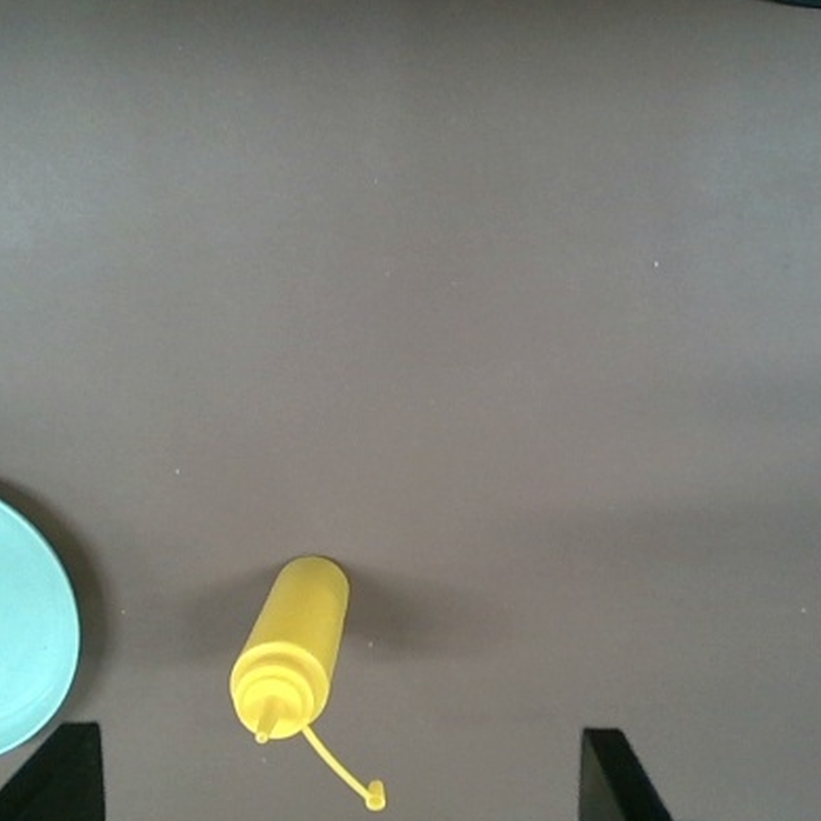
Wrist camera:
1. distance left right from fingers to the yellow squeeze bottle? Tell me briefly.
It's 4.3 cm left.
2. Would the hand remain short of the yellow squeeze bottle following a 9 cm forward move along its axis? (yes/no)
yes
